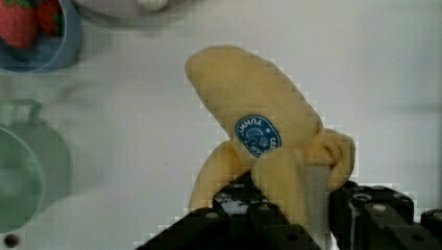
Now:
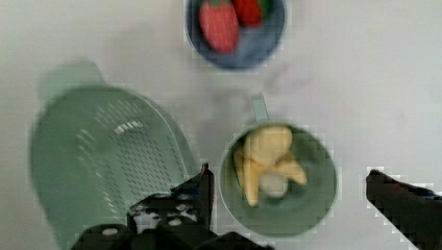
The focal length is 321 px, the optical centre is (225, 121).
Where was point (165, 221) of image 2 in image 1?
on the gripper
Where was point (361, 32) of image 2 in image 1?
out of view
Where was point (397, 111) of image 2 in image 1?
out of view
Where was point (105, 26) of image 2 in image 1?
out of view
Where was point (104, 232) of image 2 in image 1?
on the gripper
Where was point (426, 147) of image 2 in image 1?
out of view
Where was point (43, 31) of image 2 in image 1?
out of view
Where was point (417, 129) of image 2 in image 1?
out of view
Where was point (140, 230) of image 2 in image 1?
on the gripper
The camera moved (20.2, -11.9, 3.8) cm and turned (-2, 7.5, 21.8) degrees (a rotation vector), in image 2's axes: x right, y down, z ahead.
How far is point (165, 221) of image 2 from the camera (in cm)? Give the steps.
Same point in image 1: it moves with the camera, so can't triangulate
Estimated depth ≈ 10.2 cm
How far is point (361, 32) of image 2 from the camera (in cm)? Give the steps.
Same point in image 1: out of view, so can't triangulate
Estimated depth ≈ 41.0 cm
